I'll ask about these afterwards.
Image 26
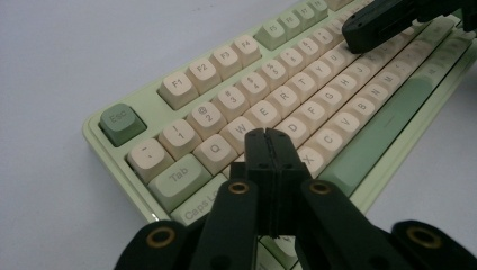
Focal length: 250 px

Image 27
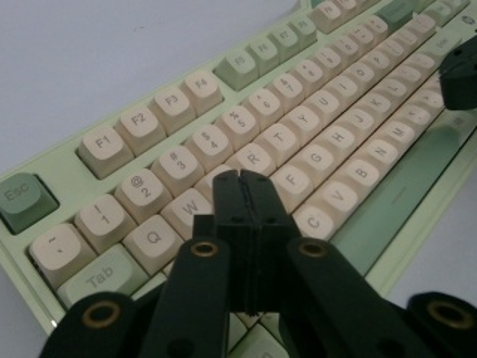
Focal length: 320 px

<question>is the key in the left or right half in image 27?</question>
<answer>Left</answer>
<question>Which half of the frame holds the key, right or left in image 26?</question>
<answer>Left</answer>
